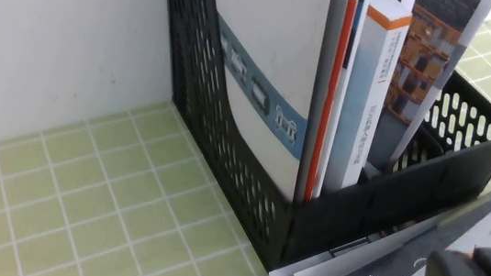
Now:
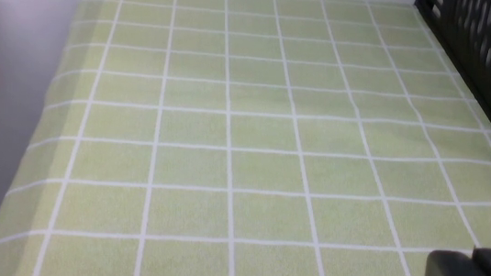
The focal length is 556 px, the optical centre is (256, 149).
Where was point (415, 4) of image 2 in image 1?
[172, 99]
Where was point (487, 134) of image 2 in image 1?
[243, 248]
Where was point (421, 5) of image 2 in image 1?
[177, 100]
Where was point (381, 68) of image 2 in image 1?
[153, 201]
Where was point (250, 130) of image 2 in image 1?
out of view
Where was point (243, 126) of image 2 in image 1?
out of view
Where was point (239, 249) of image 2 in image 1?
out of view
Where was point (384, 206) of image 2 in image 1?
out of view
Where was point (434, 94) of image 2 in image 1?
[199, 217]
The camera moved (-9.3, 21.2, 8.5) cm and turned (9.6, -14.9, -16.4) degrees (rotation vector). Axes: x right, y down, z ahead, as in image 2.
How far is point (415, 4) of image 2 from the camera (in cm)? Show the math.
Match in image 1: (172, 99)
Lens distortion: small
Corrected for the turn = (172, 99) rotated by (-9.6, 14.9, 16.4) degrees = (320, 191)
Parallax in y = 191 − 4 = 187 px
Pixels from centre = 191 − 149 = 42 px
Depth = (focal length × move down − pixels from centre × move ahead) ÷ parallax = (556 × 21.2 − 42 × 8.5) ÷ 187 = (11787.2 − 357) ÷ 187 = 11430.2 ÷ 187 = 61.1 cm
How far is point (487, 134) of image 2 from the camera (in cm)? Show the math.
Match in image 1: (243, 248)
Lens distortion: small
Corrected for the turn = (243, 248) rotated by (-9.6, 14.9, 16.4) degrees = (347, 364)
Parallax in y = 364 − 134 = 230 px
Pixels from centre = 364 − 149 = 215 px
Depth = (focal length × move down − pixels from centre × move ahead) ÷ parallax = (556 × 21.2 − 215 × 8.5) ÷ 230 = (11787.2 − 1827.5) ÷ 230 = 9959.7 ÷ 230 = 43.3 cm
